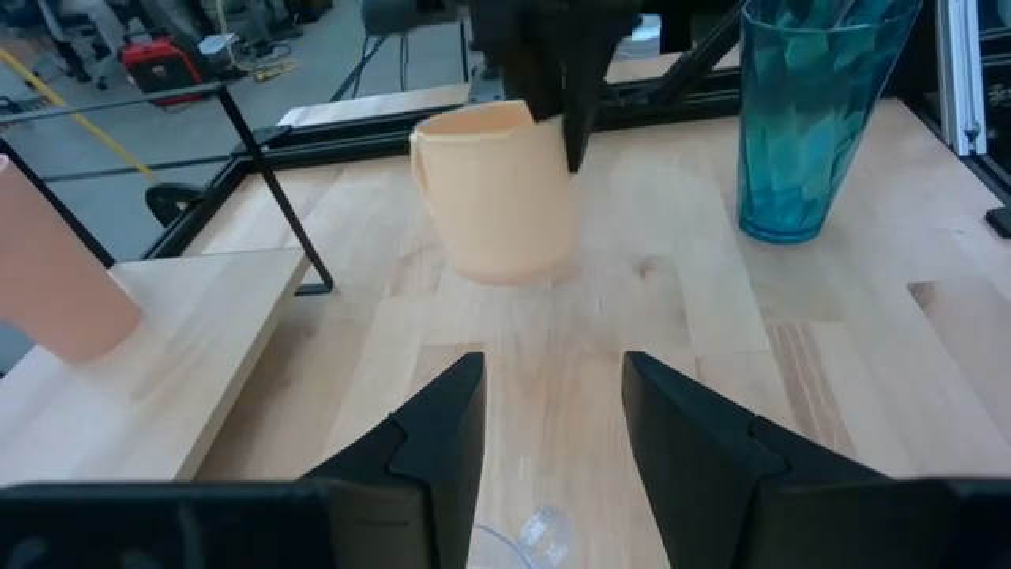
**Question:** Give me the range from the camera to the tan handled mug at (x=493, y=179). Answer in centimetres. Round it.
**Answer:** 26

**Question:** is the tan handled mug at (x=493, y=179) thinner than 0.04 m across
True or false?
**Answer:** False.

